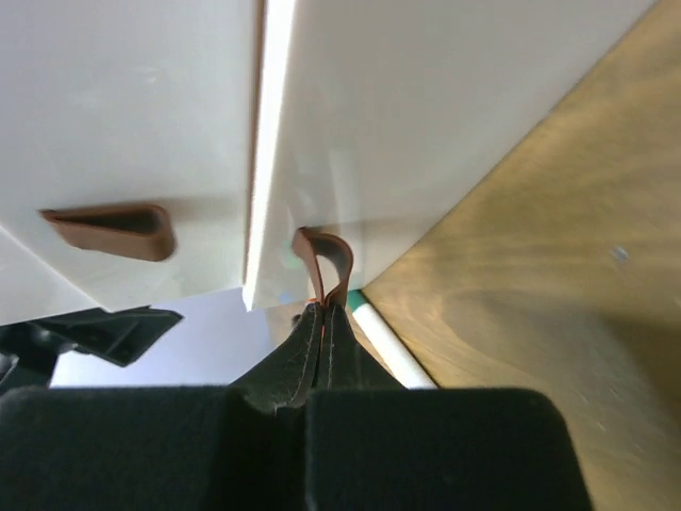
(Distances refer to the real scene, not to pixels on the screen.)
Euclidean the spot at (349,440)–the spot at (455,307) - 6 inches
distance the spot at (68,446) to the spot at (234,338) - 37 inches
true distance the spot at (278,417) to the spot at (203,169) - 3 inches
range to the spot at (455,307) - 7 inches
the spot at (234,338) vs the spot at (349,440) closest - the spot at (349,440)
the spot at (212,80) z-depth - 3 inches
the spot at (203,169) camera range - 4 inches
